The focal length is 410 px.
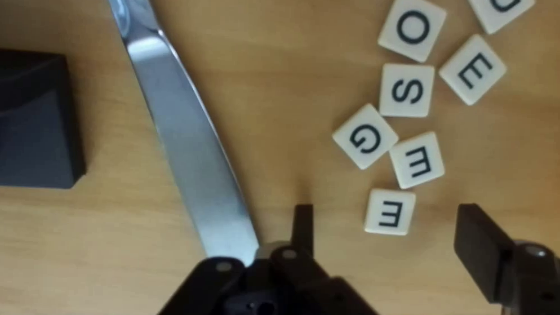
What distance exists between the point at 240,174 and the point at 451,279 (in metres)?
0.10

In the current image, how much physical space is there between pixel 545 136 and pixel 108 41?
0.540 feet

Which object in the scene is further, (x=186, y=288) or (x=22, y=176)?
(x=22, y=176)

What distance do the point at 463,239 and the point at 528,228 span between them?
40 mm

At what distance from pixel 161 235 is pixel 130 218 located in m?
0.01

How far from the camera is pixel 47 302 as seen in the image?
17.7 cm

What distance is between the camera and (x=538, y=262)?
11.0 cm

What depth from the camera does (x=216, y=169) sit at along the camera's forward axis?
15.6cm

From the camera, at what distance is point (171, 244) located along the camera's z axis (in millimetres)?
169

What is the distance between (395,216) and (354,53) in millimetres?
67

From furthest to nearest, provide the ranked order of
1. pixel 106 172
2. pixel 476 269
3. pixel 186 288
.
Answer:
pixel 106 172 → pixel 476 269 → pixel 186 288

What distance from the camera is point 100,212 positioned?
0.16 m

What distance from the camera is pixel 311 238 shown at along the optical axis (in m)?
0.13

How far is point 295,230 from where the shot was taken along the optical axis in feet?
0.45

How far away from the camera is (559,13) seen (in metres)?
0.14

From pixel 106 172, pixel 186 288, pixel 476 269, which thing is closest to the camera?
pixel 186 288

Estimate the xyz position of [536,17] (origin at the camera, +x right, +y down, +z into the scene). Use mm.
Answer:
(91, -50, 142)

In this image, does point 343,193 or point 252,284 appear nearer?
point 252,284

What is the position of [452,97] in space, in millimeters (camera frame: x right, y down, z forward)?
(65, -22, 151)

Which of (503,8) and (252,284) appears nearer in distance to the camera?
(252,284)

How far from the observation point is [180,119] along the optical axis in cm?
14.9

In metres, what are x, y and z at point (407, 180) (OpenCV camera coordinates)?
(0.050, 0.009, 0.159)

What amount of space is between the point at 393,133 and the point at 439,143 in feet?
0.07
